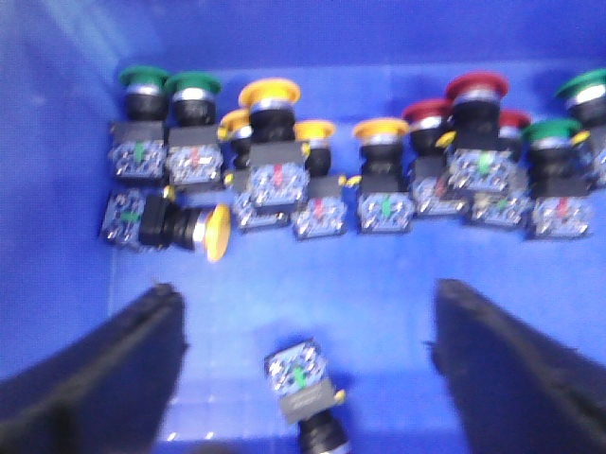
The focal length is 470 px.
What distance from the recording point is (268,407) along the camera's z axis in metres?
0.299

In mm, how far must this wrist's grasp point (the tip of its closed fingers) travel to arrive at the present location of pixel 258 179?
167

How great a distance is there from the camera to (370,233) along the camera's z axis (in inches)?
12.22

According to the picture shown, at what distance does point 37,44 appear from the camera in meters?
0.233

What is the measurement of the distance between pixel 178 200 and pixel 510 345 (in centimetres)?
26.9

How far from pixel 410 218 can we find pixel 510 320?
0.216 meters

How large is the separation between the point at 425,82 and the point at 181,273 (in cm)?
22.3

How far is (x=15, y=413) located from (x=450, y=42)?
1.073 feet

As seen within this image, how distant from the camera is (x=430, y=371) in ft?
0.996

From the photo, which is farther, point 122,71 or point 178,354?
point 122,71

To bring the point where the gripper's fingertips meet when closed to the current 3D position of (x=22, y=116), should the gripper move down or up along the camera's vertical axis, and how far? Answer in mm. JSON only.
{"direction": "up", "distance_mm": 75}

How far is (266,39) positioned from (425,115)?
118 millimetres

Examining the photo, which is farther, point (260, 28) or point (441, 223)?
point (441, 223)

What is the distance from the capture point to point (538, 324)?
30.6 cm

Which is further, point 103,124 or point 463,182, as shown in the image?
point 103,124

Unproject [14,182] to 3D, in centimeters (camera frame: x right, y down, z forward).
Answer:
(-13.0, -1.2, 21.2)

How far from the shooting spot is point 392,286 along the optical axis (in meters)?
0.317

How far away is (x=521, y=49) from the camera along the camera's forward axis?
33.3cm

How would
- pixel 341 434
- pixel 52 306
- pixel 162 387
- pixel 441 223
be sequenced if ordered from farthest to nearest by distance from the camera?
pixel 441 223, pixel 341 434, pixel 52 306, pixel 162 387

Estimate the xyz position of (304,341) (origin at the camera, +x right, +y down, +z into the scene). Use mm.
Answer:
(0, 82, 284)

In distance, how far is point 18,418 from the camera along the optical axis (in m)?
0.059

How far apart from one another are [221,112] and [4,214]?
16.7cm

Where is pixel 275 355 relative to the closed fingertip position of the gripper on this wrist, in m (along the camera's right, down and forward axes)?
(-0.017, 0.055, 0.164)

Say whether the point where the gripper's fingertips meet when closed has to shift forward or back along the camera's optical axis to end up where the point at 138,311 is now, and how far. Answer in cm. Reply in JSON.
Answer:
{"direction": "back", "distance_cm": 2.1}

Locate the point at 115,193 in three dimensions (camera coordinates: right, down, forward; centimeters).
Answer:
(-12.0, -0.9, 29.8)

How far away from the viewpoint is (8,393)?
6.6cm

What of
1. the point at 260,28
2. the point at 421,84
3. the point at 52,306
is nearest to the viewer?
the point at 52,306
